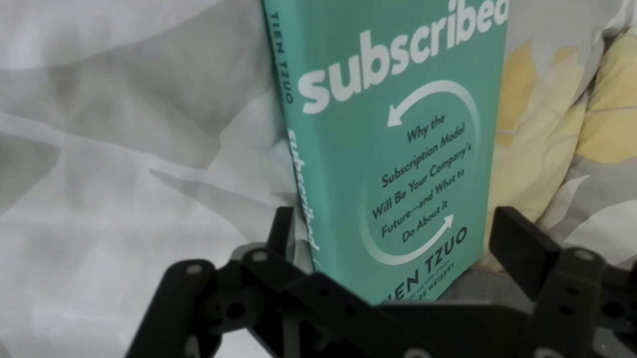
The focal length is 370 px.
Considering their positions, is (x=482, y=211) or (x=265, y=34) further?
(x=482, y=211)

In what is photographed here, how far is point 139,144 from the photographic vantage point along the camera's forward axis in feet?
0.432

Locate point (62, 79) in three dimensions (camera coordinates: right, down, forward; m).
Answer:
(-0.079, -0.031, 0.112)

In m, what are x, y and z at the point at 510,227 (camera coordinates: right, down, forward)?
(0.074, 0.019, 0.143)

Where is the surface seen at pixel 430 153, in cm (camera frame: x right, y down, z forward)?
(6.5, -1.6, 21.8)

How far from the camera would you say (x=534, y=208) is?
1.242 ft

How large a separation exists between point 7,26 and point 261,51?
8.1 cm

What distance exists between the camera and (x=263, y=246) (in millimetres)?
118

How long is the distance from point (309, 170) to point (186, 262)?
79 millimetres

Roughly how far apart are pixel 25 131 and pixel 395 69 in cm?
14.9

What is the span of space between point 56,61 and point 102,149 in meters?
0.030

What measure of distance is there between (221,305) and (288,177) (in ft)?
0.264

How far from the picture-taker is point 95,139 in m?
0.122

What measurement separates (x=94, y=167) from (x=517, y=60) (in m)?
0.296

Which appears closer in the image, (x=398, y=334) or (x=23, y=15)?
(x=398, y=334)

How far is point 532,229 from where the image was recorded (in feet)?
0.433

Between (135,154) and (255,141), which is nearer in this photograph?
(135,154)

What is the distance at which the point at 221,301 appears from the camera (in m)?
0.111

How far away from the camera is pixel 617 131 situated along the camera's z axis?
39.0 centimetres

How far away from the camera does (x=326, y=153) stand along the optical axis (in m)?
0.168

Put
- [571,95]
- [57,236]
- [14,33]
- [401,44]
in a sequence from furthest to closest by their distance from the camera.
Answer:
[571,95]
[401,44]
[57,236]
[14,33]

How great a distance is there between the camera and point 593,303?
0.087 m

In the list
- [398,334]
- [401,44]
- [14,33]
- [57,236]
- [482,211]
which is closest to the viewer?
[398,334]
